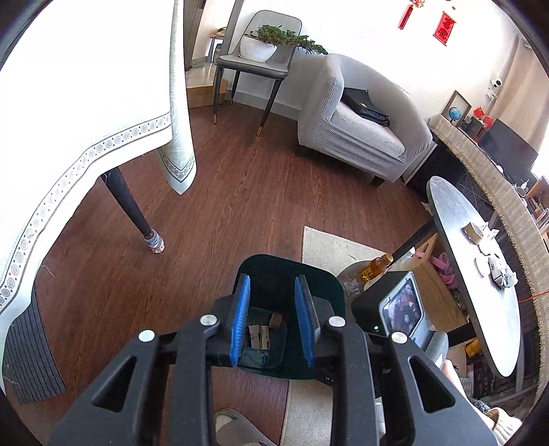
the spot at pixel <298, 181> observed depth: 104.0 cm.
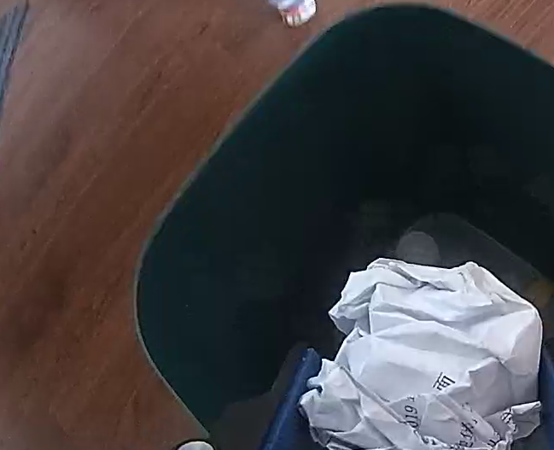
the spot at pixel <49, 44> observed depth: 80.4 cm.
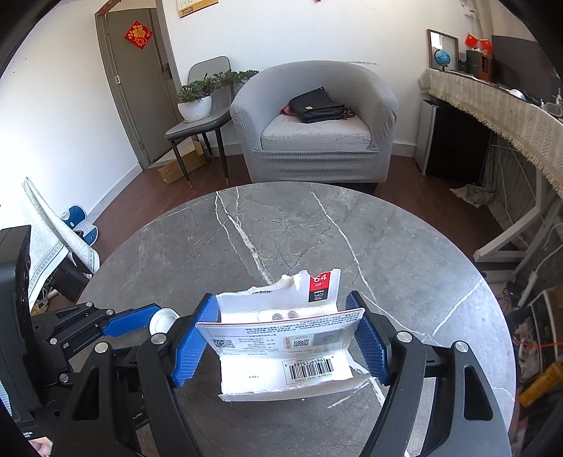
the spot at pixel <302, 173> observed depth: 96.1 cm.
